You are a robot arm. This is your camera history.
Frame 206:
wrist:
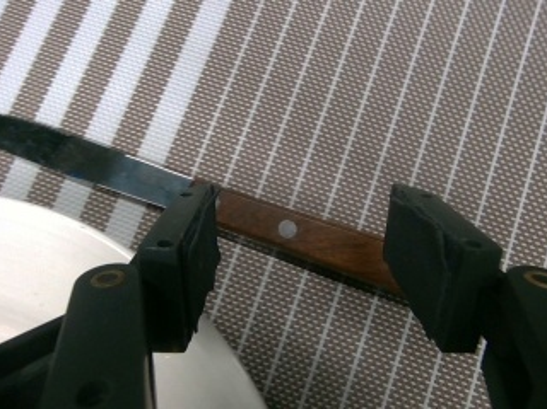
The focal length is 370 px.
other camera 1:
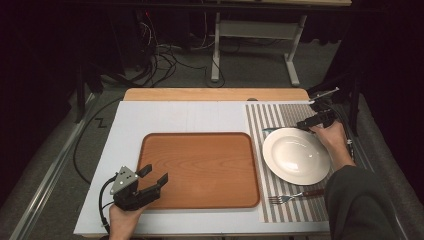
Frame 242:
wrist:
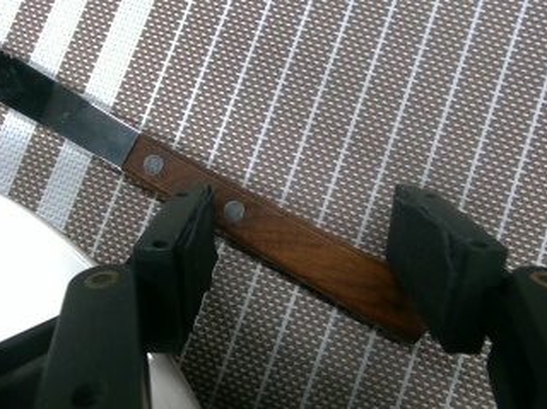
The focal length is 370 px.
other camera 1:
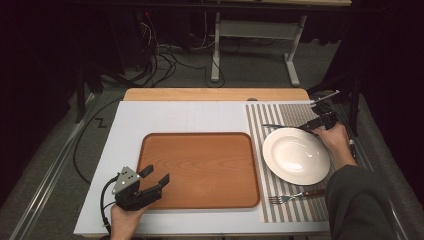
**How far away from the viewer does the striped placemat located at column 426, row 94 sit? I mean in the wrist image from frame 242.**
4.6 inches

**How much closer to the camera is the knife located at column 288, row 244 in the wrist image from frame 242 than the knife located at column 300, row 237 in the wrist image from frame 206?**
0.9 inches

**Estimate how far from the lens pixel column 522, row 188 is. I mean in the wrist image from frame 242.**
4.4 inches

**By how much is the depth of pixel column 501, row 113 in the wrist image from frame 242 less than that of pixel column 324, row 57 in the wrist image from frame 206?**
1.2 inches

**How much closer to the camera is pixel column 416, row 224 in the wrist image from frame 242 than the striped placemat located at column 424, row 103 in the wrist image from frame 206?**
2.3 inches

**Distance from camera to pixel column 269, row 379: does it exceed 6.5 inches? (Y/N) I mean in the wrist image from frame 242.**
N

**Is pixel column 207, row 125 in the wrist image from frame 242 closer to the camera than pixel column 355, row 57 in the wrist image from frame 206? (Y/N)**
Y

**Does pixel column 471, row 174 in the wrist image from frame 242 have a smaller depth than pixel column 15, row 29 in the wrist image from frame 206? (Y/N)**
Y

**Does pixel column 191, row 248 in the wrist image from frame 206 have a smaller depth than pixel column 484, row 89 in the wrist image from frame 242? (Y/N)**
Y

